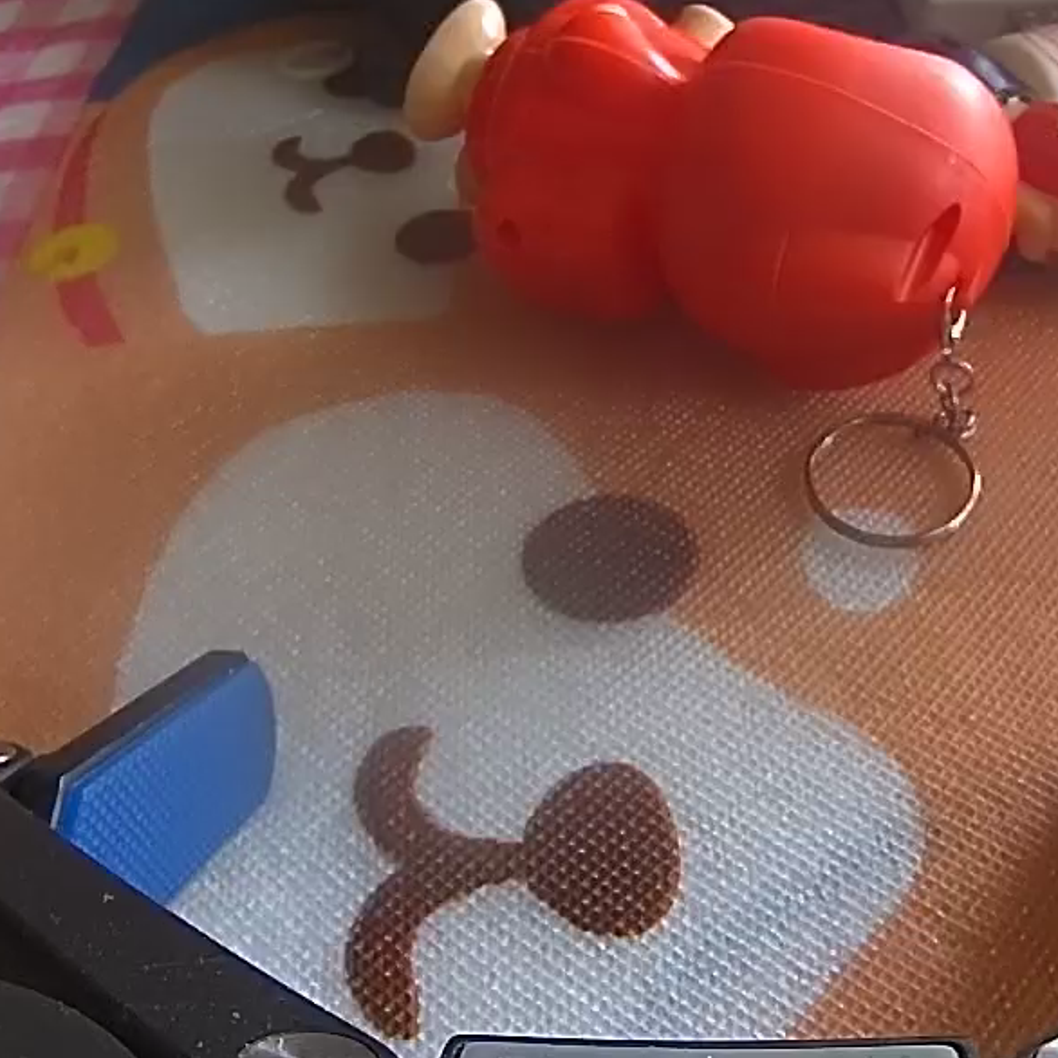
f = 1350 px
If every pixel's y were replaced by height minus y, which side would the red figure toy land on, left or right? right
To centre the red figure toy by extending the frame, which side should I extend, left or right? right
